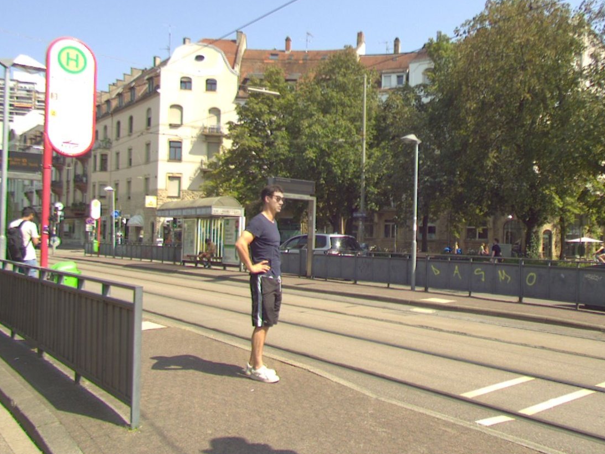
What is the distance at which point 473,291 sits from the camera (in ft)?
43.2

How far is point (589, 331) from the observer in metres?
9.41

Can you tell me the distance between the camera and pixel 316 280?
59.8ft

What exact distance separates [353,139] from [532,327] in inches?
889

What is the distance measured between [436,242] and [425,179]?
82.5 feet

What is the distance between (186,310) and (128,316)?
1.61 meters

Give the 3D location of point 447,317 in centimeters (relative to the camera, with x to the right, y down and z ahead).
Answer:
(309, 187, 1149)

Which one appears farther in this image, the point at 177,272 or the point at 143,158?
the point at 143,158

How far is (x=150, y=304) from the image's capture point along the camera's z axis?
1498 cm

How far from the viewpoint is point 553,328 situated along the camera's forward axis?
9.62 m

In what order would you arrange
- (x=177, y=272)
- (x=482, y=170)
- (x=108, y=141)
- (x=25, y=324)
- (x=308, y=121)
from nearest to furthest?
(x=25, y=324)
(x=482, y=170)
(x=177, y=272)
(x=308, y=121)
(x=108, y=141)

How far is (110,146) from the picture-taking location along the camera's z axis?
220 feet

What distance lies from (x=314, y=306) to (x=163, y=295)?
5649mm

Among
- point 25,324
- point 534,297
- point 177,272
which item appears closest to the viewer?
point 25,324

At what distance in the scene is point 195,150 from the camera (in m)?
56.2

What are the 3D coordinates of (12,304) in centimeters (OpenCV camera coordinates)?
(-368, 97, 756)

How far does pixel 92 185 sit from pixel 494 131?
55010mm

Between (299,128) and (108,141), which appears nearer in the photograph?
(299,128)

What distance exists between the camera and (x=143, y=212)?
2289 inches

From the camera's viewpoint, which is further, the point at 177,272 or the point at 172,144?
the point at 172,144

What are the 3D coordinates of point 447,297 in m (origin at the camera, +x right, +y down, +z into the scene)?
(3.72, 1.76, 13.81)

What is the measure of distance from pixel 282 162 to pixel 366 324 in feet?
76.9

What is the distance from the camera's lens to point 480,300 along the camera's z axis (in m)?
13.0
